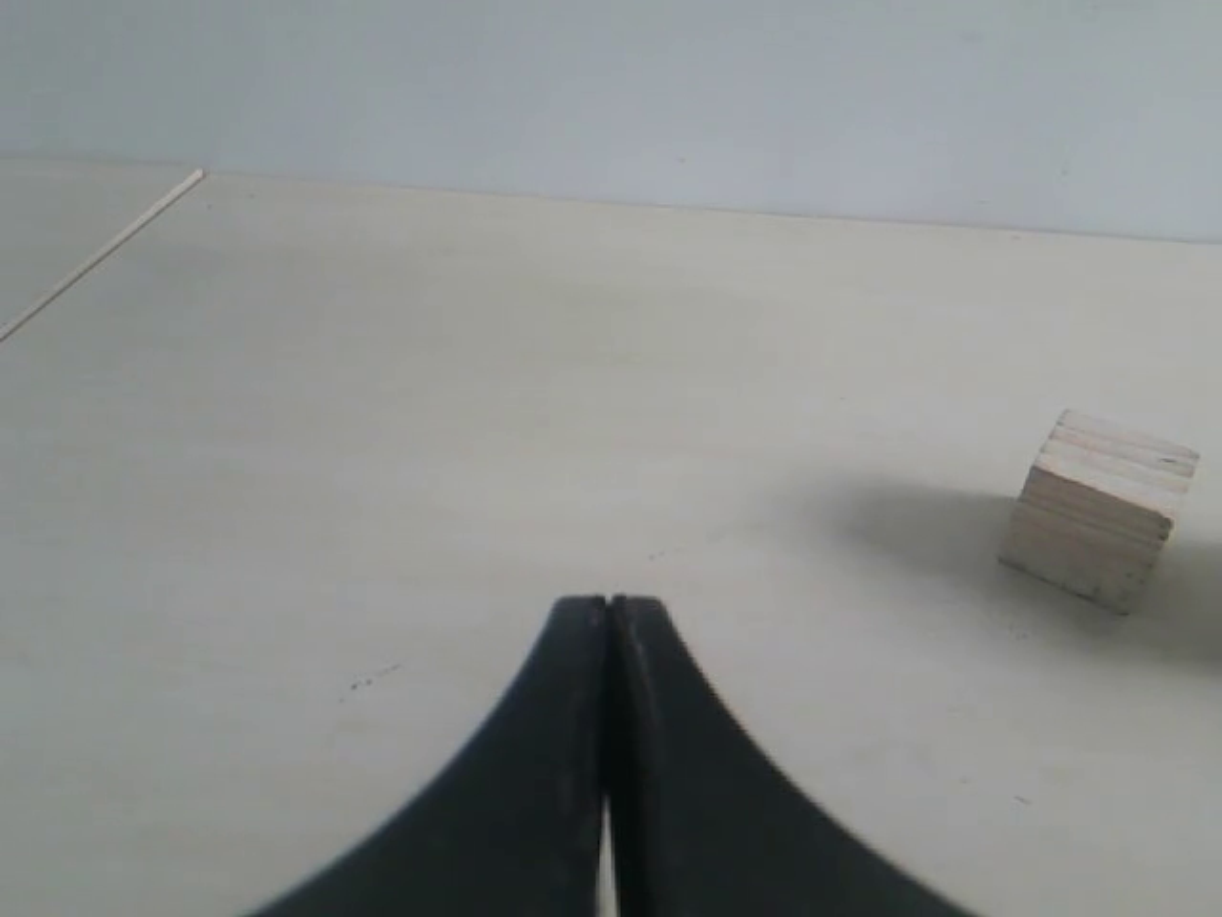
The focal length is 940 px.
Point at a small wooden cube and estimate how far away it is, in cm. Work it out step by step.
Position in the image: (1093, 520)
Endpoints: (1064, 590), (1128, 430)
Apparent span = sqrt((1128 - 1064)^2 + (590 - 430)^2) = 172 px
Physical span: about 6.7 cm
Distance from the camera = focal length * physical span / apparent span = 940 * 6.7 / 172 = 36.6 cm
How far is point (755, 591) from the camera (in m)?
0.366
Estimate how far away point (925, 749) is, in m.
0.310
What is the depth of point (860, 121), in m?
0.622
